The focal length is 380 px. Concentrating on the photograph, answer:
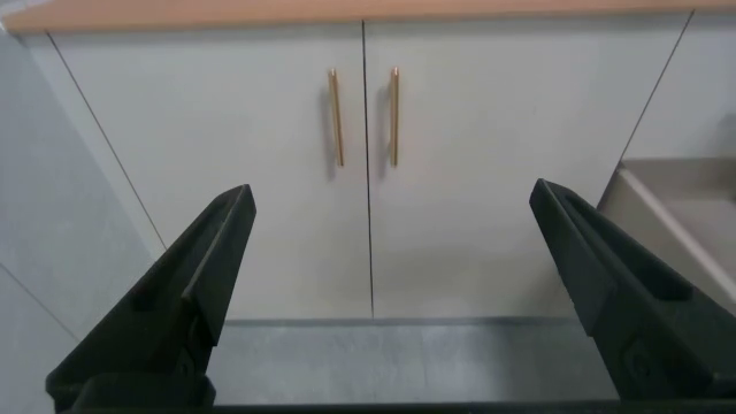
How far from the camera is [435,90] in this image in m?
0.511

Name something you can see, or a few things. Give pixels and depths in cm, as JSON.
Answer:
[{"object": "cupboard doors", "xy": [483, 183], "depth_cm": 62.2}]

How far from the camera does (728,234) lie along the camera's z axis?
0.735 metres

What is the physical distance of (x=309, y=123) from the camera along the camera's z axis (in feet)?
1.782

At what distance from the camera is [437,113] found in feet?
1.753

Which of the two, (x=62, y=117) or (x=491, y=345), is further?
(x=491, y=345)

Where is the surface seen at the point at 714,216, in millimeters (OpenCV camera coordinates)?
(664, 7, 705)

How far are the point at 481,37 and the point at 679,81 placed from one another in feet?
0.961

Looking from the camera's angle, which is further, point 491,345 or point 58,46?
point 491,345

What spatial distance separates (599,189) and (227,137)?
2.006ft

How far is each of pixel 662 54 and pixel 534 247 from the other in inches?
14.82

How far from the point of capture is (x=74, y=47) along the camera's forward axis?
46.5cm

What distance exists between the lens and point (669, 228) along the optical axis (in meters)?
0.515

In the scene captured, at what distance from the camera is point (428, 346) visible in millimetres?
962

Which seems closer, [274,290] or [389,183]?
[389,183]

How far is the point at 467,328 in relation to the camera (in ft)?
3.272

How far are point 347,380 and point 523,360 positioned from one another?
0.437 metres

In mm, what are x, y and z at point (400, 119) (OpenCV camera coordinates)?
(48, -136, 541)
